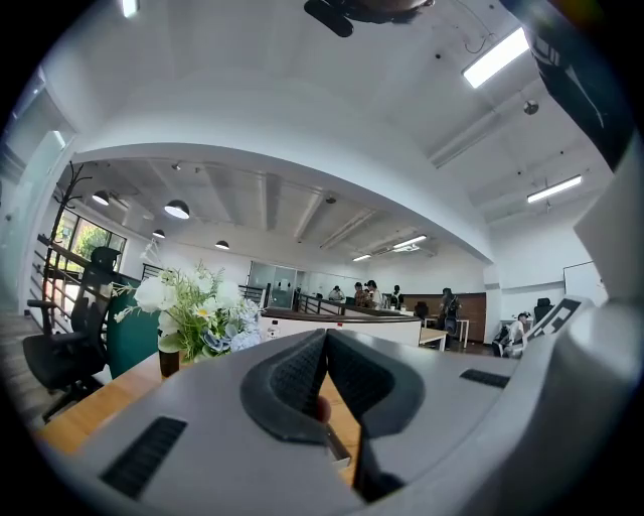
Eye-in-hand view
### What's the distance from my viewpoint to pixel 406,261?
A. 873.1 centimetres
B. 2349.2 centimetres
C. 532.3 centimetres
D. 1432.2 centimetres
C. 532.3 centimetres

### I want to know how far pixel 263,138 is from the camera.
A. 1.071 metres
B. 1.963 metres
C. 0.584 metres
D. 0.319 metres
A. 1.071 metres

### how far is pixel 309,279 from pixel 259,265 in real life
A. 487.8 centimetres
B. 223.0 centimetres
B. 223.0 centimetres

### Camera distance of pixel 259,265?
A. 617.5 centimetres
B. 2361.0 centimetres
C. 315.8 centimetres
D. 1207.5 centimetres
A. 617.5 centimetres

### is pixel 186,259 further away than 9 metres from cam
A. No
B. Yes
A. No

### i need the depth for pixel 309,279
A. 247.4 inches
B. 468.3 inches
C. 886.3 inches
A. 247.4 inches

